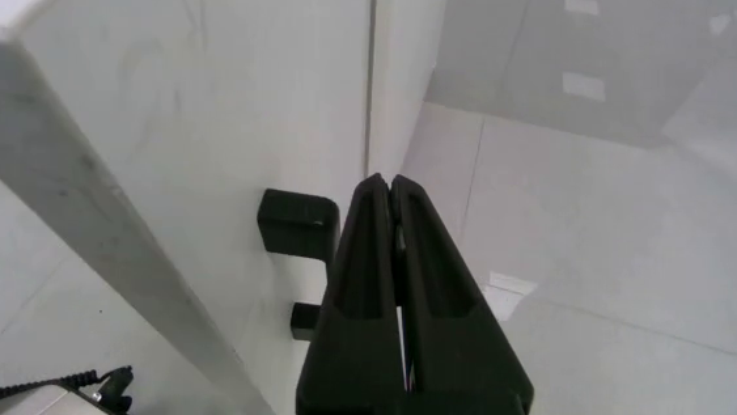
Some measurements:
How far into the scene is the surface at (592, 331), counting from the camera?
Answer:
About 80.5 cm from the camera.
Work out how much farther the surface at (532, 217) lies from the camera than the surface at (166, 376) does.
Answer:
I'd say 19.5 cm.
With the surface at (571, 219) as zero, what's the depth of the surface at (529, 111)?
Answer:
About 18.9 cm.
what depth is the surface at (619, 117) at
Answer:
I'd say 109.2 cm.
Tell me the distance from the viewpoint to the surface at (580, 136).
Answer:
109.3 cm.
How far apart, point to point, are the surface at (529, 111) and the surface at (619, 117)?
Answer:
Around 21.7 cm.
